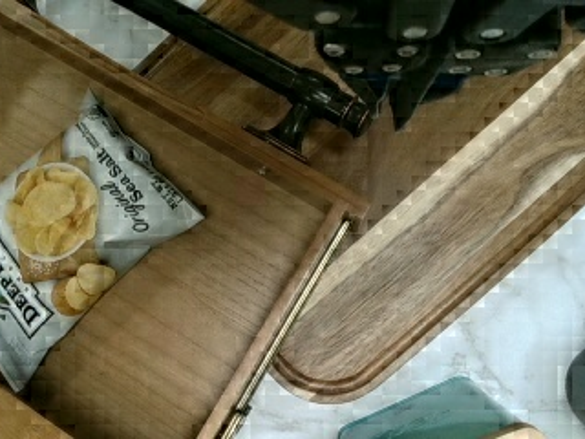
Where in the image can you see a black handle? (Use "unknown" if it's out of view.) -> (251,59)
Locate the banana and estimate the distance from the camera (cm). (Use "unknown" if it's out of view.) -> unknown
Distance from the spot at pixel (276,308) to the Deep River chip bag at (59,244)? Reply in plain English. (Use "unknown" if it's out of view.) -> A string stretched from the Deep River chip bag at (59,244) to the spot at pixel (276,308) would measure 16.1 cm.
